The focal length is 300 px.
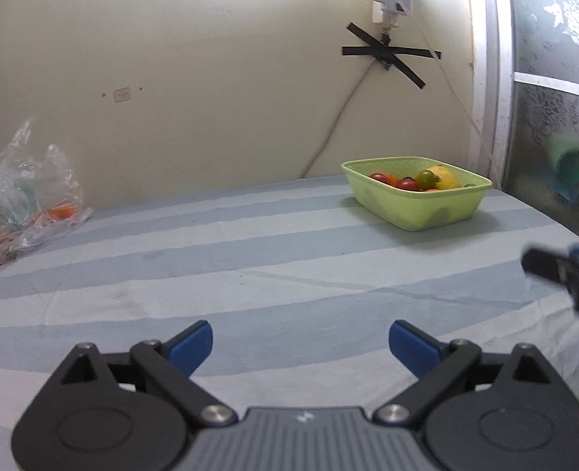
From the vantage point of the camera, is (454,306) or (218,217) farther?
(218,217)

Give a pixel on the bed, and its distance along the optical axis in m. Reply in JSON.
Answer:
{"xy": [257, 259], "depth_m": 0.301}

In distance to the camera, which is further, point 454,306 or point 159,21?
point 159,21

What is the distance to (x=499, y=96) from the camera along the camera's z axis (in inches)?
20.14

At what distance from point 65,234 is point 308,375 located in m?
0.475

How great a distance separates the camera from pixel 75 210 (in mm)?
457

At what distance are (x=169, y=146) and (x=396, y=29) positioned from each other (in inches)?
19.55

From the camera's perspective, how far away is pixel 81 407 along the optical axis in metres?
0.051

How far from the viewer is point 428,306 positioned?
0.718 feet

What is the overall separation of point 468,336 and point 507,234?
0.206 metres

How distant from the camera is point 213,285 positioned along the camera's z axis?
0.267 meters

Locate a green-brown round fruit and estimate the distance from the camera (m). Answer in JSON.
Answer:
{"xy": [426, 176], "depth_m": 0.332}

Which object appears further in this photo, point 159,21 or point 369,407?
point 159,21

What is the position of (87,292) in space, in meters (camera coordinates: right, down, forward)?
(-0.216, 0.057, 0.263)

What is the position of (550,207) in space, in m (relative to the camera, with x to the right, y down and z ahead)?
(0.553, -0.072, 0.459)

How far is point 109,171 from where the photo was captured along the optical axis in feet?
1.621

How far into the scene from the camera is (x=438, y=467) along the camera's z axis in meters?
0.038

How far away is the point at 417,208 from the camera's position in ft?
1.001

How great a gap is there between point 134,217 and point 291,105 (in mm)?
337
